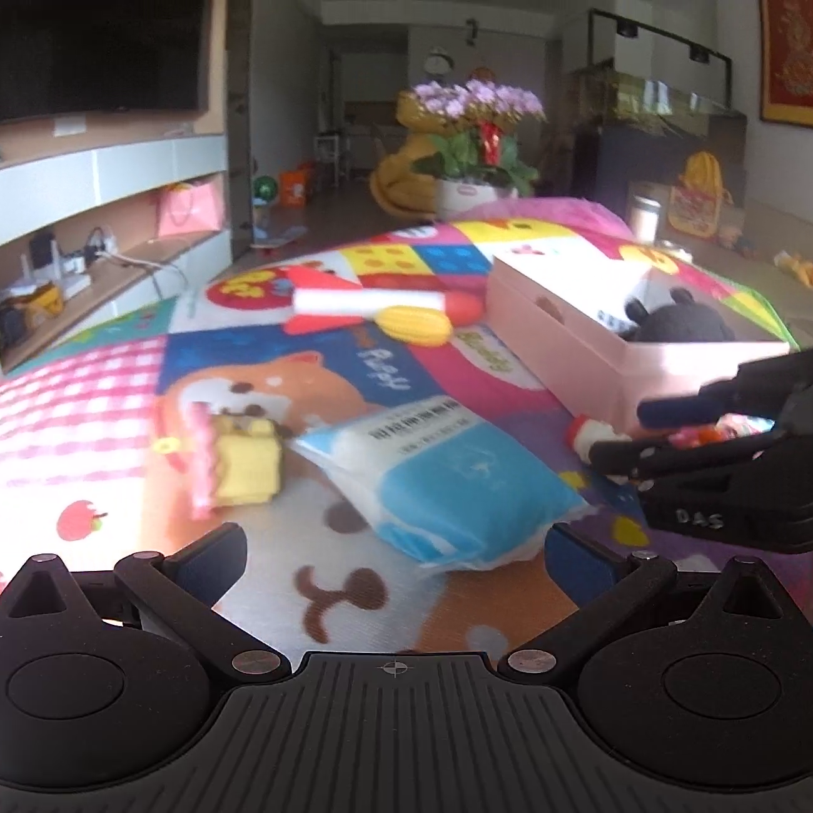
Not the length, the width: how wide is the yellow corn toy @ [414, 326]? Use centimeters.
3.0
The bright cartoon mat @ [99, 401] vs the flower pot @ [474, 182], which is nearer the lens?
bright cartoon mat
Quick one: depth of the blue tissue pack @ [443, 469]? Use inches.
7.2
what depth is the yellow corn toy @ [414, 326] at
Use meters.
0.371
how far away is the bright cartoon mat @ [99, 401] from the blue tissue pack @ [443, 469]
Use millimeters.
253
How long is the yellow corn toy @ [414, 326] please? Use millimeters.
65
